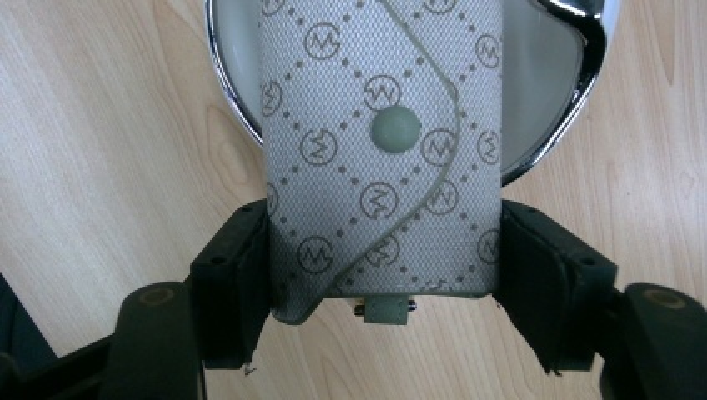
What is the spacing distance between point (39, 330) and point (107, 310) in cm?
3.9

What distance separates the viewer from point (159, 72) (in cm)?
18.1

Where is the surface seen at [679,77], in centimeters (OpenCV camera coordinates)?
(21.7, -8.1, 24.0)

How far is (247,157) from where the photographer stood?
0.20m

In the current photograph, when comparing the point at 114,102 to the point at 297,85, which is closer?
the point at 297,85

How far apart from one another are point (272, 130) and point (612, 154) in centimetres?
25.1

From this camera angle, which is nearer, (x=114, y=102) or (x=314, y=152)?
(x=314, y=152)

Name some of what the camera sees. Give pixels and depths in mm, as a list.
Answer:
- pale grey key pouch [384, 142]: 78 mm
- chrome-rimmed white dish [232, 100]: 124 mm

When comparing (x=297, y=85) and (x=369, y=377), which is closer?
(x=297, y=85)

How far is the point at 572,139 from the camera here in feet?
0.77

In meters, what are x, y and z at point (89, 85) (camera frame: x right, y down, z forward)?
(-0.130, -0.056, 0.177)

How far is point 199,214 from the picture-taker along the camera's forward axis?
199mm

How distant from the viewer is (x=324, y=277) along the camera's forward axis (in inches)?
3.26

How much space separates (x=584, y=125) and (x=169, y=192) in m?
0.26

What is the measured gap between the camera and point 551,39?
10.6 cm

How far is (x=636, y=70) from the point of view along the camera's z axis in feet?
0.76

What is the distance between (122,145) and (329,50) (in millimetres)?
157

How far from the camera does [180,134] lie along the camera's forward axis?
18.9 centimetres
